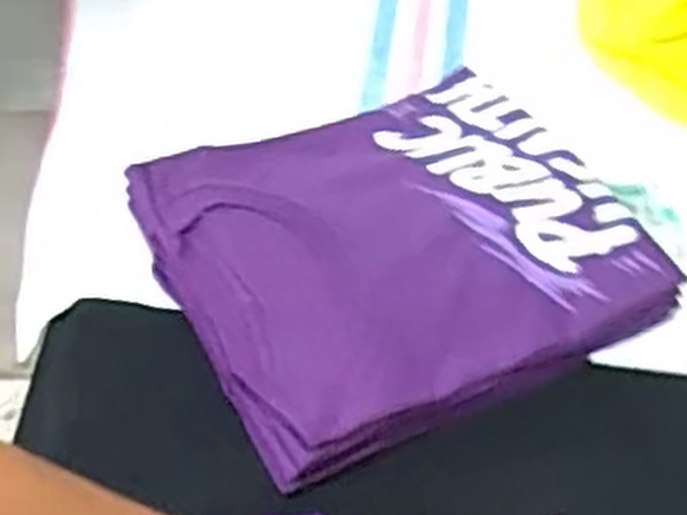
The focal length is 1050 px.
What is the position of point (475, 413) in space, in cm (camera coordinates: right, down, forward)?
(9.0, 10.6, 71.0)

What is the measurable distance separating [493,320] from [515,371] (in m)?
0.040

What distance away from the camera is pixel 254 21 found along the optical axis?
1181 mm

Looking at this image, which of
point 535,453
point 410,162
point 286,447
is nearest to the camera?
point 286,447

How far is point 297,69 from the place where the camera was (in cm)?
123.0

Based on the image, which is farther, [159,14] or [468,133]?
[159,14]

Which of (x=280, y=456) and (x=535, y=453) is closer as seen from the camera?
(x=280, y=456)

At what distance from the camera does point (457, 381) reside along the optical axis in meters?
0.706

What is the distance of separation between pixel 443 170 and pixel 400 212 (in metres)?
0.061

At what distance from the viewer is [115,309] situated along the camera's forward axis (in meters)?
0.772

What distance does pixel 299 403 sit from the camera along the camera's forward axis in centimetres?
67.3

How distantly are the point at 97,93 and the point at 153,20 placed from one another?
148 millimetres

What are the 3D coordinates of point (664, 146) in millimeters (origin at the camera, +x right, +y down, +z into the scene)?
(289, -101, 937)

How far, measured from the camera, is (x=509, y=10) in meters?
1.046

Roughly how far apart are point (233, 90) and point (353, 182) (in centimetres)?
44.5

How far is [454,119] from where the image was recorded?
2.826ft

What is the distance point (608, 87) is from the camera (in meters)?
0.969

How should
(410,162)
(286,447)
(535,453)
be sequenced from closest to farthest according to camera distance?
(286,447) → (535,453) → (410,162)

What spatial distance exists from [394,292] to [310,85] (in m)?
0.540

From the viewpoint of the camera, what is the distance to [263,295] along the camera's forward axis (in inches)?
28.54

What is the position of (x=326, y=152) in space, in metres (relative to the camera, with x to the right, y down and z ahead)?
(-0.013, -0.083, 0.840)

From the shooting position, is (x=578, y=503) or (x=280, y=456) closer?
(x=280, y=456)

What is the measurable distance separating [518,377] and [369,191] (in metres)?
0.185
